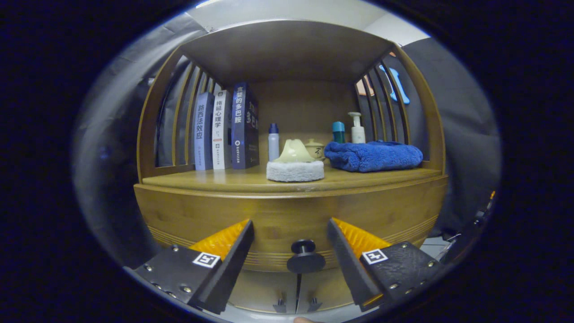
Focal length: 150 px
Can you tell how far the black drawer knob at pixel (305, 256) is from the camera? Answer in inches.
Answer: approx. 4 in
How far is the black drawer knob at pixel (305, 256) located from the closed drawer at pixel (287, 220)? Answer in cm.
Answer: approx. 5 cm
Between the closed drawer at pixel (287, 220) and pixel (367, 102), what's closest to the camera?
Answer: the closed drawer at pixel (287, 220)
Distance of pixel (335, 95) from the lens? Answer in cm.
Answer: approx. 49 cm
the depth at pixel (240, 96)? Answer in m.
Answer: approx. 0.33 m
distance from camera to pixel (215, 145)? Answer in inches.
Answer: approx. 13 in
